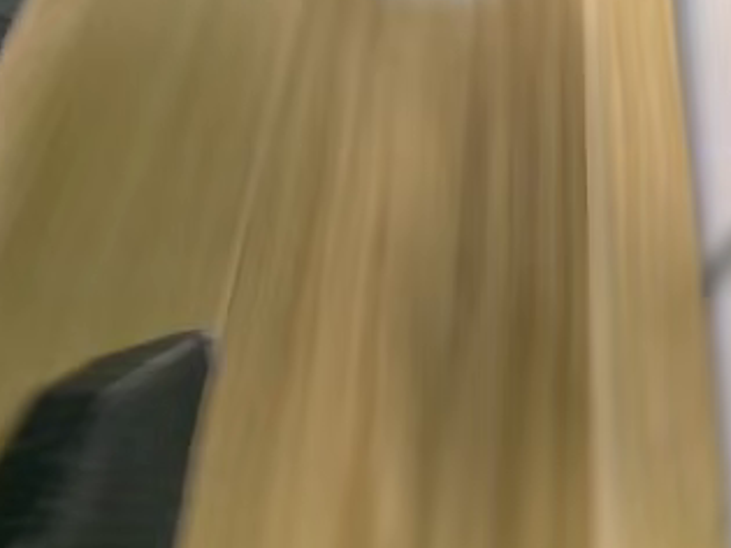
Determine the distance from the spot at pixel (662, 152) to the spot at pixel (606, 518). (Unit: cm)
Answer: Around 17.7 centimetres
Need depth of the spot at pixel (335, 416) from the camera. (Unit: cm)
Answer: Around 28.5 centimetres
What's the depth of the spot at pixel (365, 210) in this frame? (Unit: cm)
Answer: Around 32.7 centimetres
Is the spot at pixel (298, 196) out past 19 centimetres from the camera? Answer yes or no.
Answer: Yes
